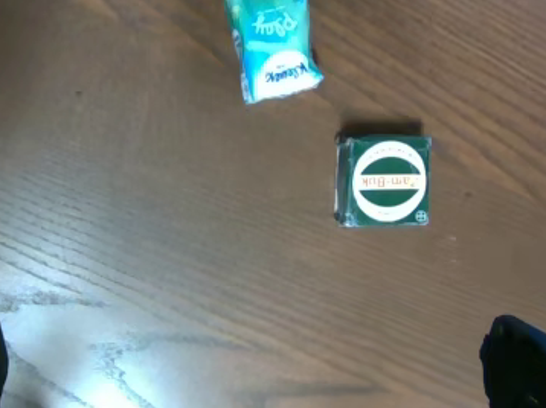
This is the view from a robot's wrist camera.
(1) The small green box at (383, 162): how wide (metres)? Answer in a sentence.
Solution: The physical width of the small green box at (383, 162) comes out to 0.066 m.
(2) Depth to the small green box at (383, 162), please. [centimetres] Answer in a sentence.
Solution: The small green box at (383, 162) has a depth from the camera of 34.2 cm.
